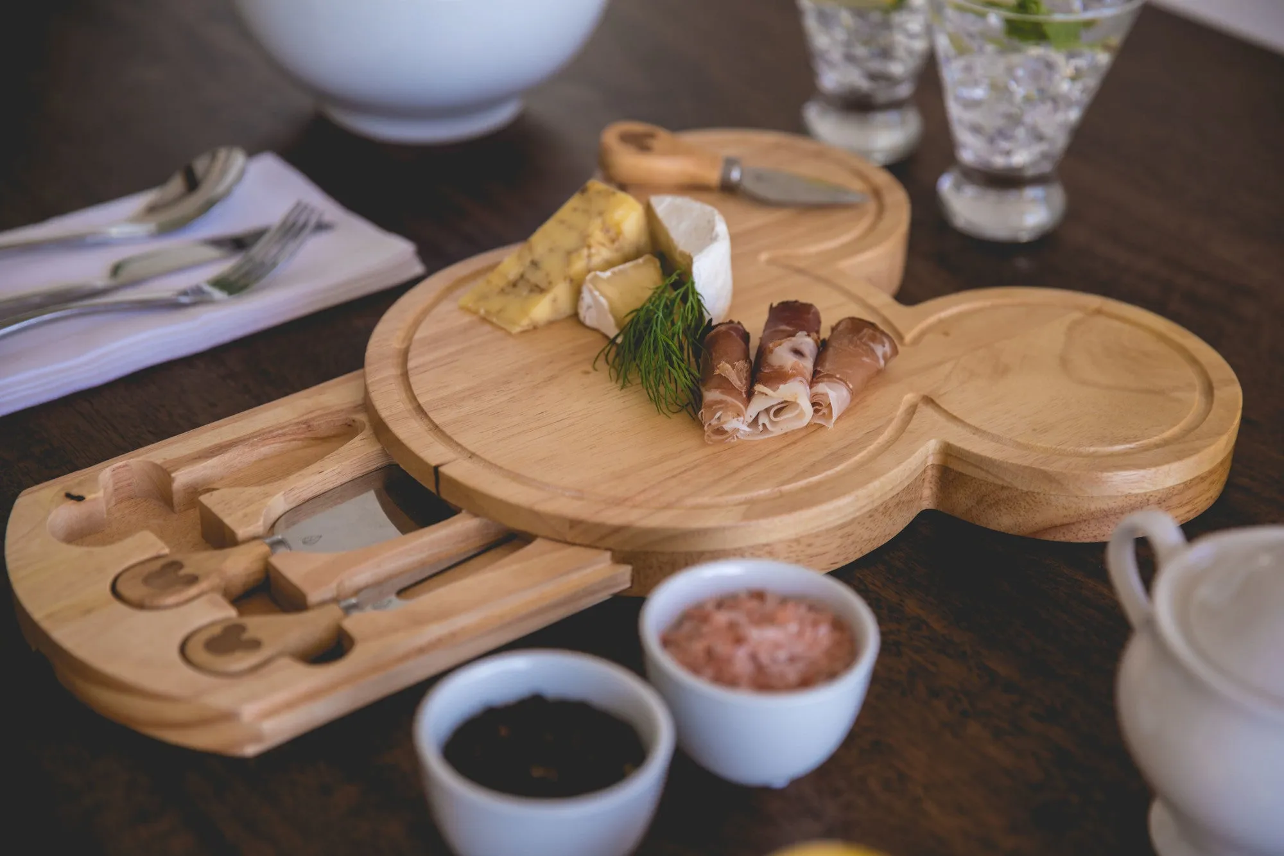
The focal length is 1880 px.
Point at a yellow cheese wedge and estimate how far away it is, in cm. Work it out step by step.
Position in the image: (561, 259)
Edges: (484, 318), (638, 202)
Size in pixels = √((638 − 484)² + (318 − 202)²) = 193 px
Actual size ≈ 7.3 cm
Distance from the camera = focal length × actual size ÷ size in pixels = 1880 × 7.3 ÷ 193 = 71.1 cm
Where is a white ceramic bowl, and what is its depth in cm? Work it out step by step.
Position in the image: (745, 713)
Edges: (691, 569), (811, 767)
Size in pixels = √((811 − 691)² + (767 − 569)²) = 232 px
Actual size ≈ 6.5 cm
Distance from the camera = focal length × actual size ÷ size in pixels = 1880 × 6.5 ÷ 232 = 52.7 cm
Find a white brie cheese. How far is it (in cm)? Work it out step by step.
Position in the image: (694, 247)
Edges: (666, 197), (729, 309)
Size in pixels = √((729 − 666)² + (309 − 197)²) = 129 px
Actual size ≈ 4.8 cm
Distance from the camera = focal length × actual size ÷ size in pixels = 1880 × 4.8 ÷ 129 = 70.0 cm
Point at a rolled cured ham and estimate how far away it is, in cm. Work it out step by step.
Position in the image: (784, 369)
Edges: (772, 436), (797, 301)
Size in pixels = √((797 − 772)² + (436 − 301)²) = 137 px
Actual size ≈ 4.7 cm
Distance from the camera = focal length × actual size ÷ size in pixels = 1880 × 4.7 ÷ 137 = 64.5 cm
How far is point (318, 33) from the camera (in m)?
0.786
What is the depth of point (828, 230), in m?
0.771
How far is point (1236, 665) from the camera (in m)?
0.482
